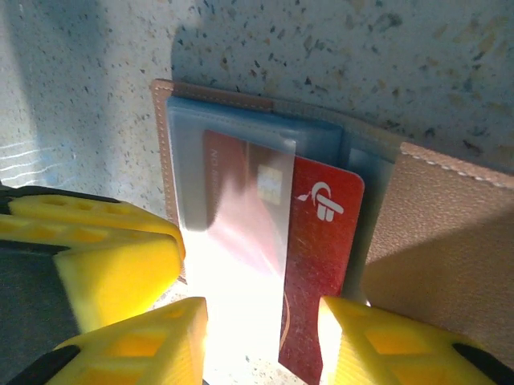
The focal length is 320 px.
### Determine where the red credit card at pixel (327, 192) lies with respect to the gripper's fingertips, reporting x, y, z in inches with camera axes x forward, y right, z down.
(-0.5, 0.6, -1.4)

